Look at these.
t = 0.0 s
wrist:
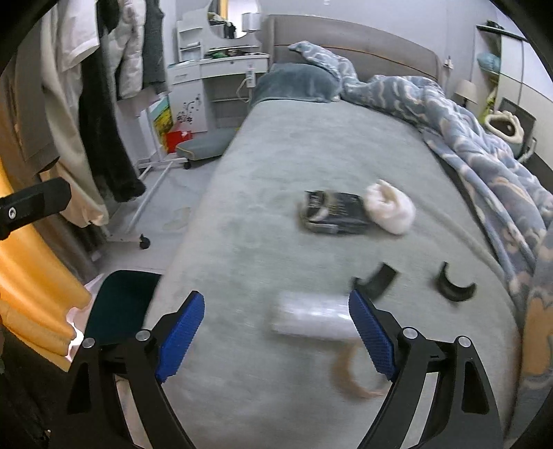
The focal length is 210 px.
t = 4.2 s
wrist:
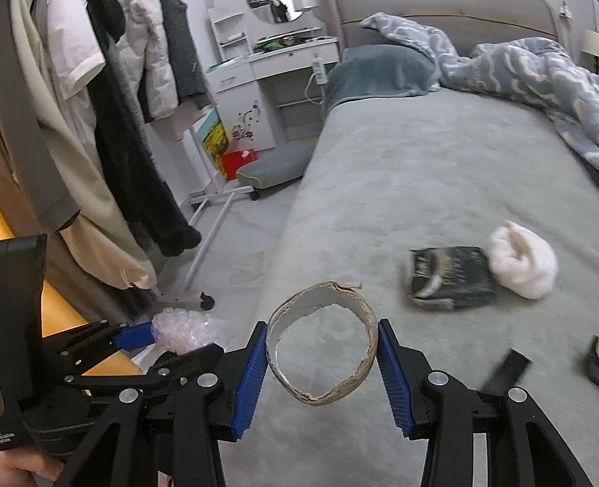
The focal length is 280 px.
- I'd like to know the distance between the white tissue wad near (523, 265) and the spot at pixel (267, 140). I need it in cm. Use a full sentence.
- The distance of the white tissue wad near (523, 265) from the spot at pixel (267, 140) is about 163.6 cm.
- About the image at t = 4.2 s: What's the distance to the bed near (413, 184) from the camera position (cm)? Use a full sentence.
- The bed near (413, 184) has a depth from the camera of 33.9 cm.
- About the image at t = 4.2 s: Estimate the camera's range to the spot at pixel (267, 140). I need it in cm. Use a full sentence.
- The z-distance from the camera to the spot at pixel (267, 140) is 161.5 cm.
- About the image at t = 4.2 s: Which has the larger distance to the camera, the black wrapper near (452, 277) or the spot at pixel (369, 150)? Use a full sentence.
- Given the black wrapper near (452, 277) and the spot at pixel (369, 150), the farther one from the lens is the spot at pixel (369, 150).
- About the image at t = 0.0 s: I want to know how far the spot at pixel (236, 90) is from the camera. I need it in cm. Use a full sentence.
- The distance between the camera and the spot at pixel (236, 90) comes out to 139.8 cm.
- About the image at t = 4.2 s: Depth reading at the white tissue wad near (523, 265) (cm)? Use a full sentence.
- The distance between the camera and the white tissue wad near (523, 265) comes out to 15.8 cm.
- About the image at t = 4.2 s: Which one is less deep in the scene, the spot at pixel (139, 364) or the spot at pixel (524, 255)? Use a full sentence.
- Between the spot at pixel (139, 364) and the spot at pixel (524, 255), the one that comes first in depth is the spot at pixel (524, 255).
